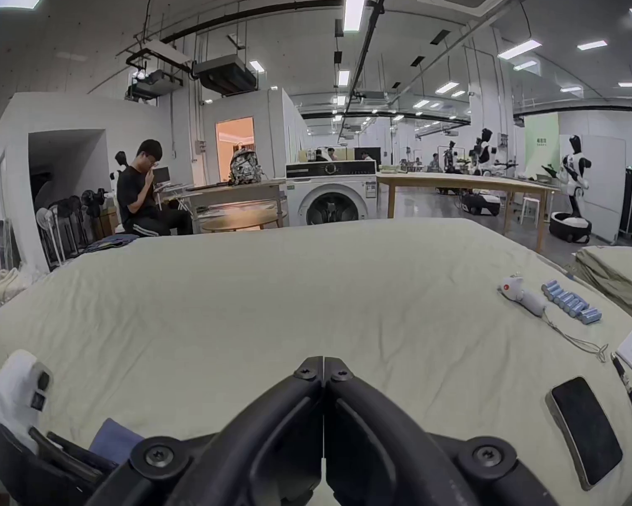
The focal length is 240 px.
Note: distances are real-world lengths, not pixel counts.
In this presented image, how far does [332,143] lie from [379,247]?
307.68 inches

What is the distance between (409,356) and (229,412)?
25.7cm

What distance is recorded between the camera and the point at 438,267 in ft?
1.818

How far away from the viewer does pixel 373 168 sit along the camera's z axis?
4.711 ft

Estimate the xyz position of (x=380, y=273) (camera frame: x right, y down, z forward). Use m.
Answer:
(0.155, 0.048, 0.556)

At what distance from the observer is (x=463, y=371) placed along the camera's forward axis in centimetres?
25.8

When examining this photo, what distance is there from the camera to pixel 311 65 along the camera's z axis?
656.1 centimetres

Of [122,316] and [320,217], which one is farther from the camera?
[320,217]

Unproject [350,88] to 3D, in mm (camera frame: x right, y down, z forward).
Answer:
(1142, -5627, 6834)

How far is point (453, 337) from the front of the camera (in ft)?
1.060

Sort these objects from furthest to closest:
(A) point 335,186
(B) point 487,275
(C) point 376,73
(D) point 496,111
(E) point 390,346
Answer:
(C) point 376,73 > (D) point 496,111 > (A) point 335,186 > (B) point 487,275 > (E) point 390,346

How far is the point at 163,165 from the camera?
5084 mm

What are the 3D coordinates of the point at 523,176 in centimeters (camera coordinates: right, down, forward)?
(398.4, -149.7, 324.3)

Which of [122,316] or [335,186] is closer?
[122,316]

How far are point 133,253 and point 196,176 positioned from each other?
578.6 cm

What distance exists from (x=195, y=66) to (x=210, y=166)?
2.889 metres

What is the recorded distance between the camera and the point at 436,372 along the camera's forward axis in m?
0.268

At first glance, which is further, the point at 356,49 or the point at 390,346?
the point at 356,49

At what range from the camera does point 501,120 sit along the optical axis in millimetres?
4367

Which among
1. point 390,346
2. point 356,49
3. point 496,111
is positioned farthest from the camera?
point 356,49

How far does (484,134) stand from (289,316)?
4.598m

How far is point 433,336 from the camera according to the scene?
33.4 cm

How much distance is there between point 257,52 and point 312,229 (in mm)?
8273
